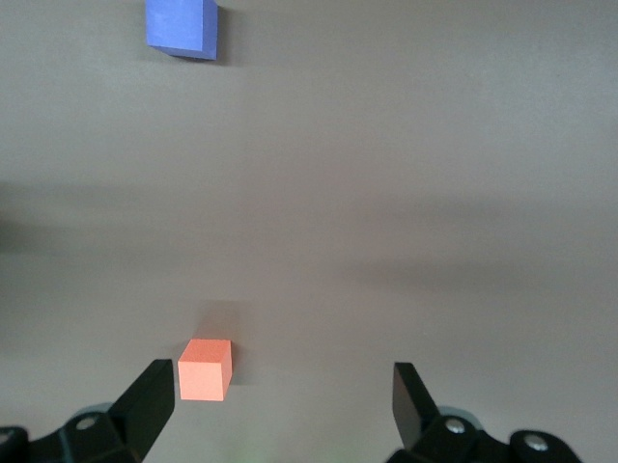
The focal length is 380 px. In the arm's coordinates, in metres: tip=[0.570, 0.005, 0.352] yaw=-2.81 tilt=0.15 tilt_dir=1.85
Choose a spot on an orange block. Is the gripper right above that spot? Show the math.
Orange block: at (205, 364)
Spot straight below the gripper: (302, 208)
Offset right in the picture ≈ -0.136 m
Offset up in the picture ≈ -0.206 m
Picture right, in the arm's axes = (cos(yaw), sin(yaw)) = (cos(-2.81), sin(-2.81)) = (-0.946, -0.326)
Picture up, in the arm's axes = (-sin(yaw), cos(yaw)) = (0.326, -0.946)
Move = offset right × picture right + offset up × picture up = -0.136 × (-0.946, -0.326) + (-0.206) × (0.326, -0.946) = (0.061, 0.239) m
New position = tip + move = (0.570, 0.005) + (0.061, 0.239) = (0.631, 0.244) m
Length of the move = √(0.061² + 0.239²) = 0.247 m
Lined up (within 0.02 m)? 0.247 ≥ 0.02, so no
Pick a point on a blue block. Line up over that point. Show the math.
Blue block: at (181, 26)
Spot straight below the gripper: (302, 208)
Offset right in the picture ≈ -0.123 m
Offset up in the picture ≈ 0.209 m
Picture right, in the arm's axes = (cos(yaw), sin(yaw)) = (cos(-2.81), sin(-2.81)) = (-0.946, -0.326)
Picture up, in the arm's axes = (-sin(yaw), cos(yaw)) = (0.326, -0.946)
Move = offset right × picture right + offset up × picture up = -0.123 × (-0.946, -0.326) + 0.209 × (0.326, -0.946) = (0.184, -0.158) m
New position = tip + move = (0.570, 0.005) + (0.184, -0.158) = (0.754, -0.153) m
Length of the move = √(0.184² + (-0.158)²) = 0.243 m
Lined up before the move (within 0.02 m)? 0.243 ≥ 0.02, so no
